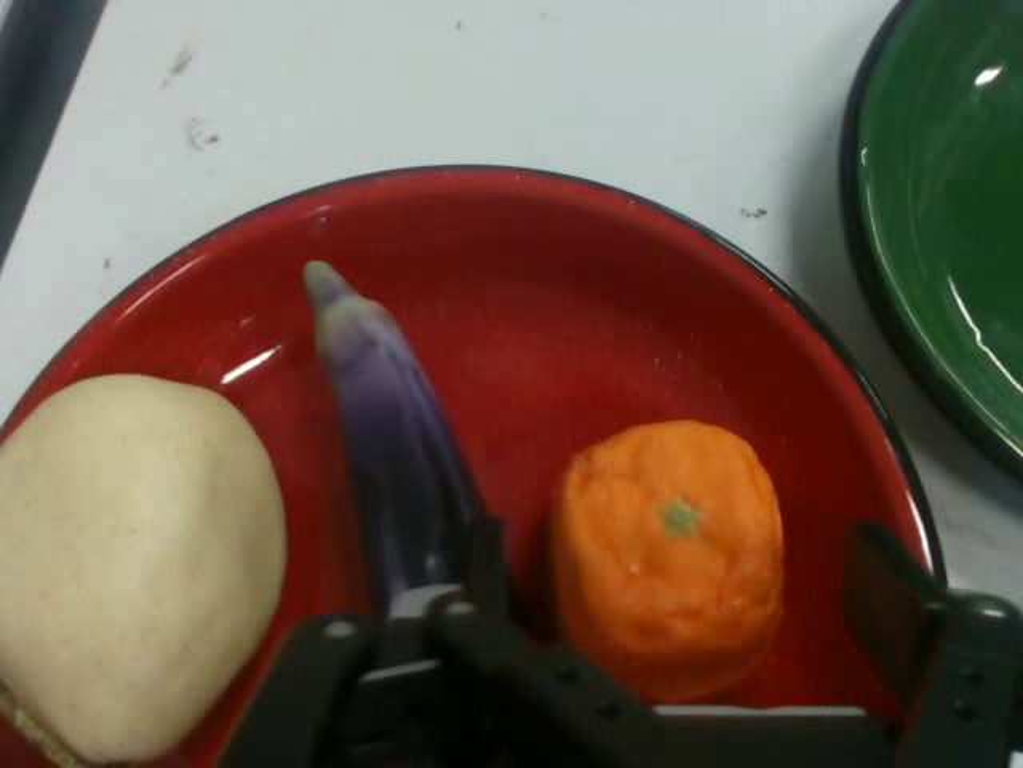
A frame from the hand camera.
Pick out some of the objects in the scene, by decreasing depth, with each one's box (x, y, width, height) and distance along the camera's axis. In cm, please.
green plate: [842, 0, 181, 478], 28.1 cm
red plate: [0, 168, 943, 598], 28.1 cm
purple eggplant: [304, 262, 180, 352], 23.4 cm
beige round bun: [0, 374, 286, 389], 21.3 cm

